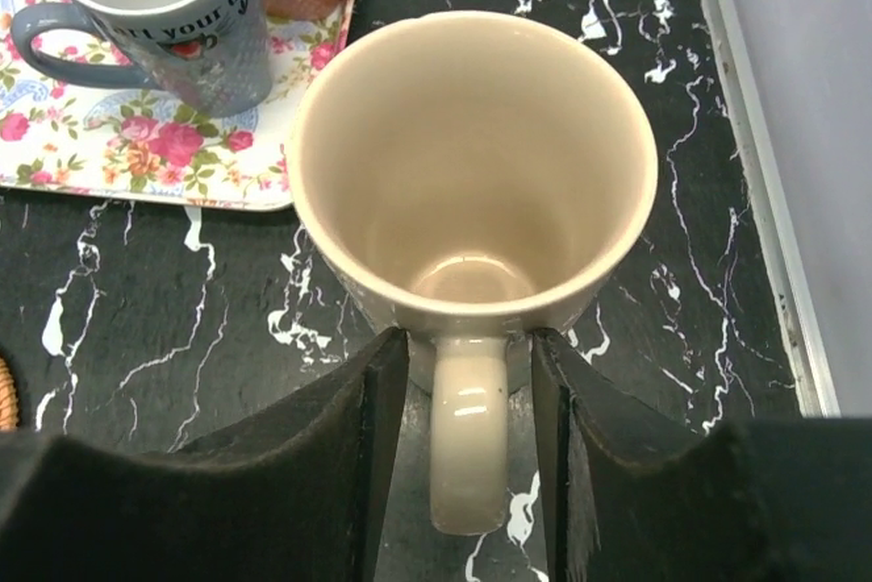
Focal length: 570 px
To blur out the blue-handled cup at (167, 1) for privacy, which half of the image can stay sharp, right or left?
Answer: right
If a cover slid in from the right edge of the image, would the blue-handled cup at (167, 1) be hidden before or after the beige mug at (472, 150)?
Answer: after
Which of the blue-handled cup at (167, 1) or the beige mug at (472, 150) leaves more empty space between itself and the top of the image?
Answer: the beige mug
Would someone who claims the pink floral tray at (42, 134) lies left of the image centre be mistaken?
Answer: no
